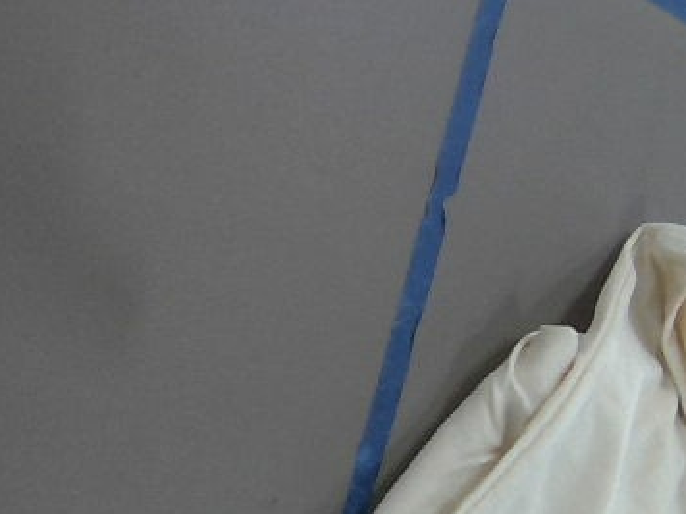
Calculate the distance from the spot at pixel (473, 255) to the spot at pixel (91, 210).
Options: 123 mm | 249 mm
123 mm

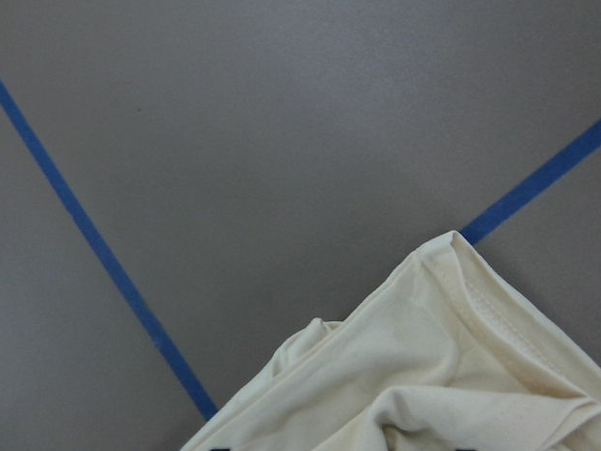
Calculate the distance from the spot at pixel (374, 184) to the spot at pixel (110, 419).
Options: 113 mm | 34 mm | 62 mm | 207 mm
207 mm

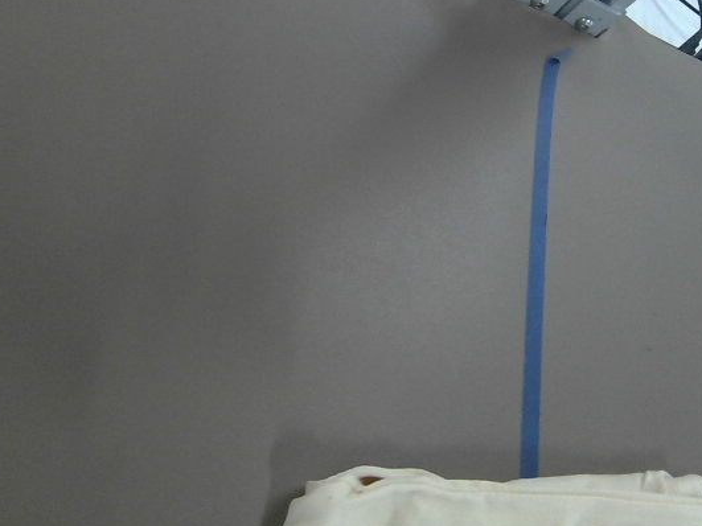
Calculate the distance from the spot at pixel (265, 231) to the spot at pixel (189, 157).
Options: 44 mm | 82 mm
44 mm

